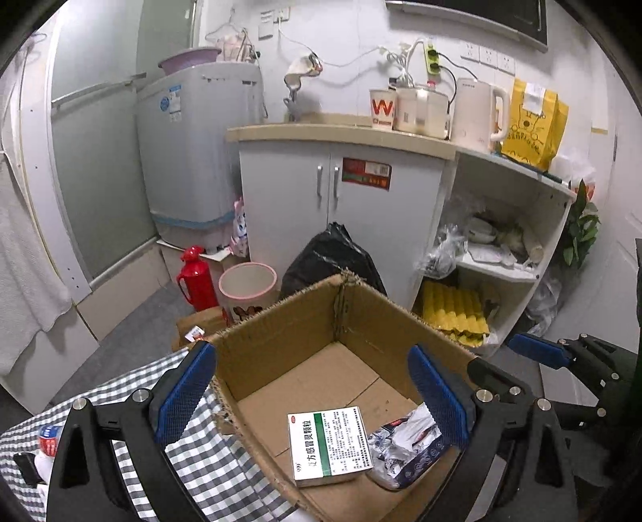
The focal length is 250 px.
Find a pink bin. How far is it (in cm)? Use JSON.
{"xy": [247, 287], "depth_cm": 98.2}
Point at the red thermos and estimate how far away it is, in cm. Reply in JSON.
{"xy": [196, 277], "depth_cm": 90.7}
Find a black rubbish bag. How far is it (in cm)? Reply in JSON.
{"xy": [333, 256], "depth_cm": 75.5}
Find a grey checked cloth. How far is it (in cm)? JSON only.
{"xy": [200, 454], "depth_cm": 21.8}
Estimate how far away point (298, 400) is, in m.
0.336
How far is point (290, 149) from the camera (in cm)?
72.2
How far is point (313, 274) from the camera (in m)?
0.787
